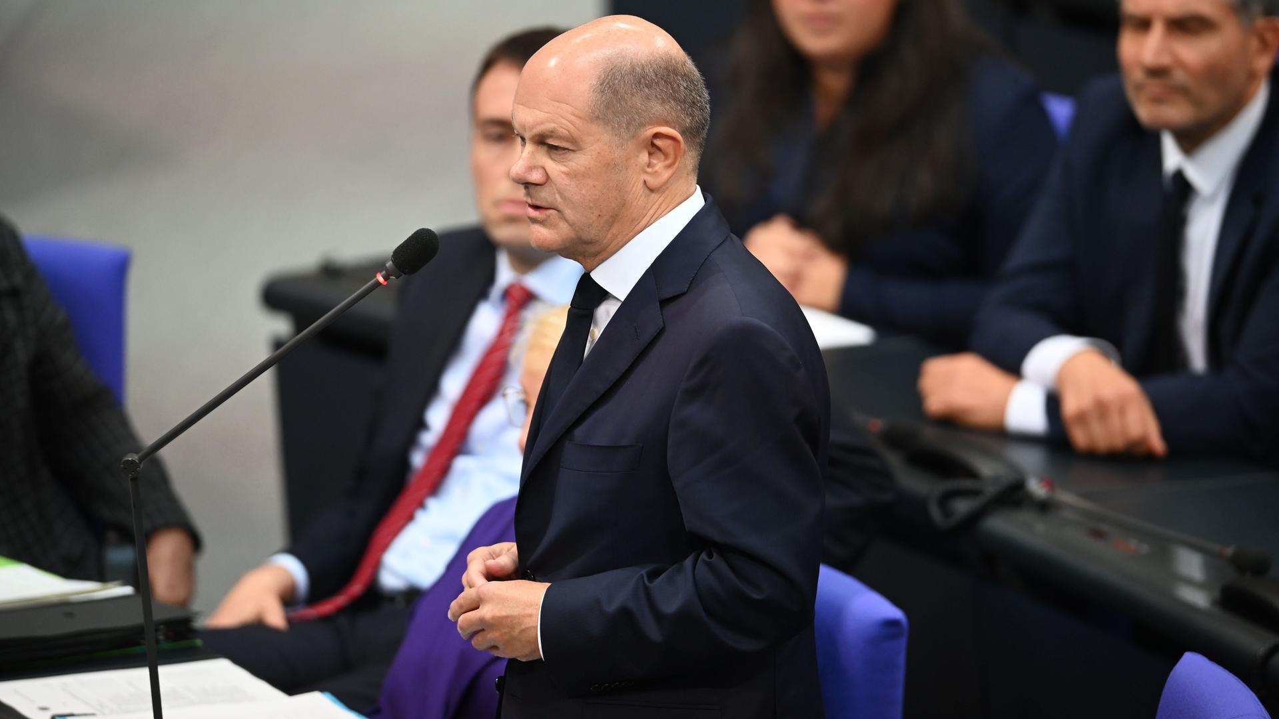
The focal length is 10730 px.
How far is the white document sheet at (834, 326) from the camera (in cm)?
1363.5
